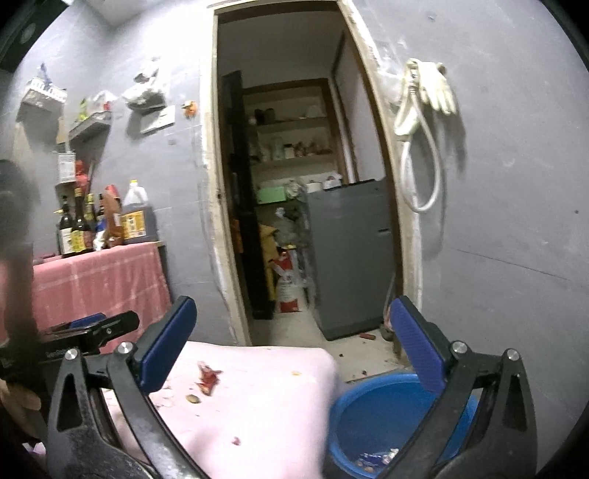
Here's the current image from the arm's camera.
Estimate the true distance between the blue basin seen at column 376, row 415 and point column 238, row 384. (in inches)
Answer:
Around 12.1 in.
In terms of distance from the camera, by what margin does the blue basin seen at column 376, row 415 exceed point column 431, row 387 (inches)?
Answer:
It's 11.0 in deeper.
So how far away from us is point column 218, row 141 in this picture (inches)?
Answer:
Close to 30.8 in.
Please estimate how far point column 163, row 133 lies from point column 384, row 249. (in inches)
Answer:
That's roughly 47.0 in.
